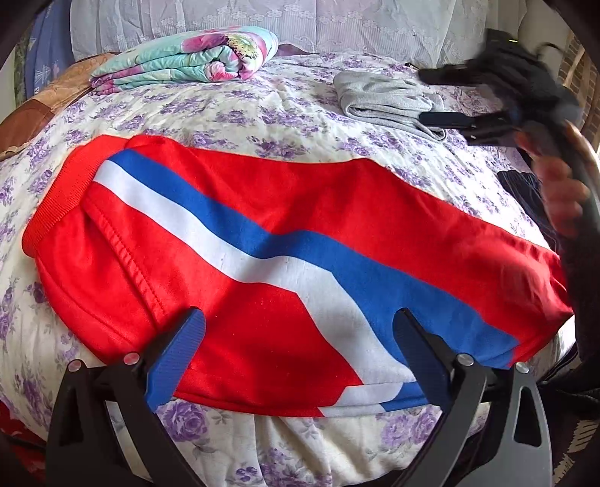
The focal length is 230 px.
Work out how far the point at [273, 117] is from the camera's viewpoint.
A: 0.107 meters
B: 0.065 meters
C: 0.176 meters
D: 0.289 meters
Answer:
D
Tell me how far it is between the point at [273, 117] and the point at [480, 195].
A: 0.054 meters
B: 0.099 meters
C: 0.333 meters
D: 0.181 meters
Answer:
C
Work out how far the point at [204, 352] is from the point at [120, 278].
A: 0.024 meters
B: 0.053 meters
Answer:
B
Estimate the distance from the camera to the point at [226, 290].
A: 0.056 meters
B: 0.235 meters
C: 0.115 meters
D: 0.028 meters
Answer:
C
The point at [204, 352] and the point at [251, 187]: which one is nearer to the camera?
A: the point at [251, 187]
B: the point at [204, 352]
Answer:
B
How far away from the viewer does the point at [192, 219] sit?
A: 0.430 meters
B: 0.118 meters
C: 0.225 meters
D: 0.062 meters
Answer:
B
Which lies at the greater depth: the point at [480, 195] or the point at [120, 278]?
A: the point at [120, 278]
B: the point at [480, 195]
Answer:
B
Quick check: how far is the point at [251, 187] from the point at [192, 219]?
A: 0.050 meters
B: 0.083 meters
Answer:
A
